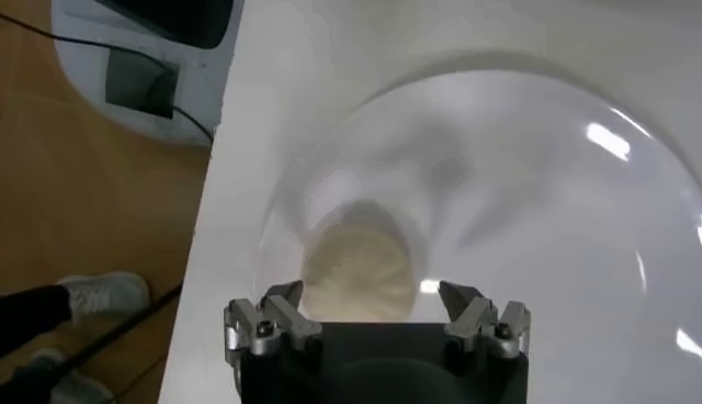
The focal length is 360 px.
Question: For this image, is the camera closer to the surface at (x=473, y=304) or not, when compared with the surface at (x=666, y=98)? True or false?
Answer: true

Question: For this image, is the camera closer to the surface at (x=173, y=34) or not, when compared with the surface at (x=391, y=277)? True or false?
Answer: false

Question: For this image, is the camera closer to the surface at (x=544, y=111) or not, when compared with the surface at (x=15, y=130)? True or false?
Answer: true

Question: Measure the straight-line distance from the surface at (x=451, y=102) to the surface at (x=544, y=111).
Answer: 6.3 cm

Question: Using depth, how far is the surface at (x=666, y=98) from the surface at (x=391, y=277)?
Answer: 23.1 cm

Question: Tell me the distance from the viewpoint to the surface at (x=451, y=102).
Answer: 23.8 cm

